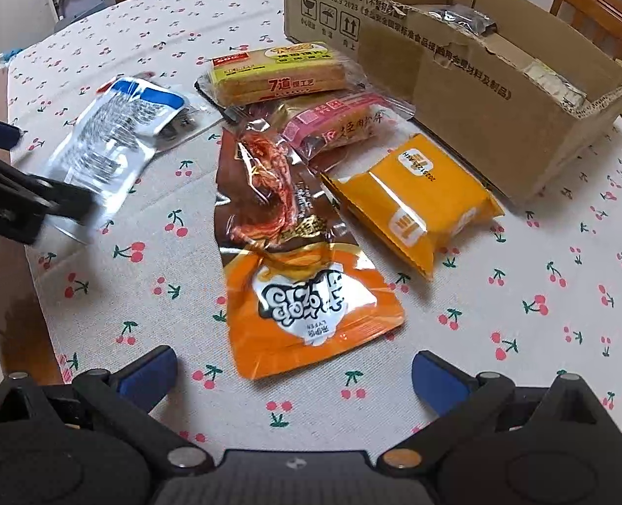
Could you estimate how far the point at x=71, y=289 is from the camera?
The point at x=71, y=289 sits about 15.8 cm away.
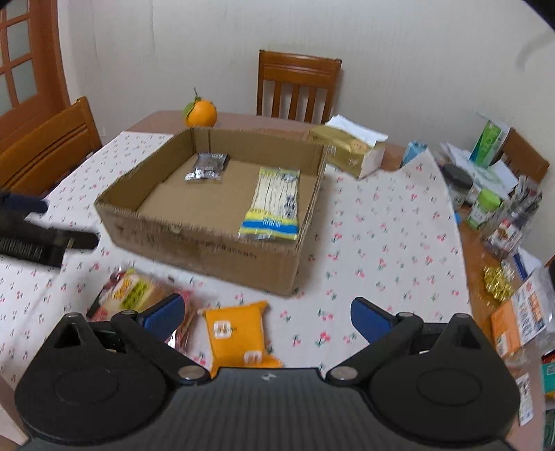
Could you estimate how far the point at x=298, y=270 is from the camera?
The point at x=298, y=270 sits about 30.9 cm away.
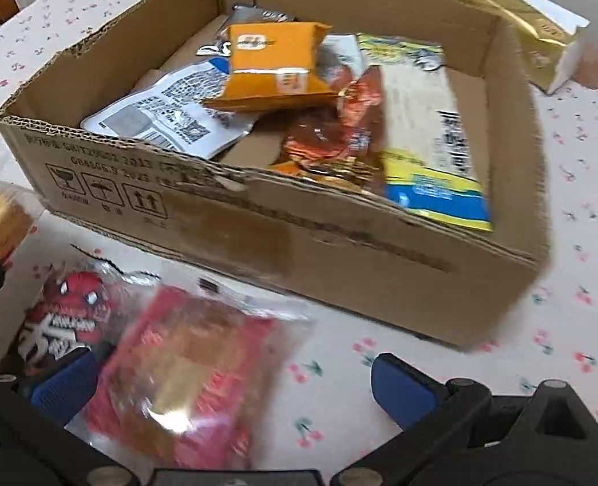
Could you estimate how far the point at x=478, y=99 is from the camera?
The point at x=478, y=99 sits about 29.9 cm away.
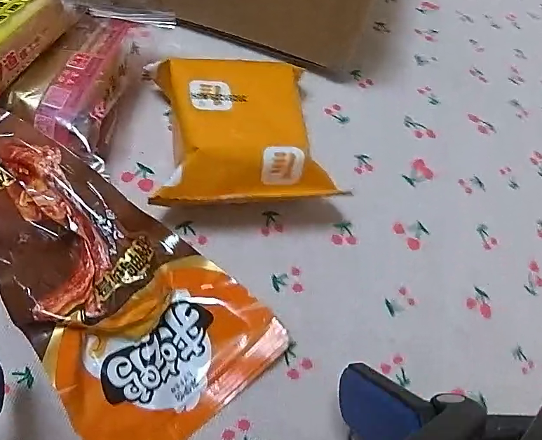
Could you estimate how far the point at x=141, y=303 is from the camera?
The point at x=141, y=303 sits about 15.9 cm away.
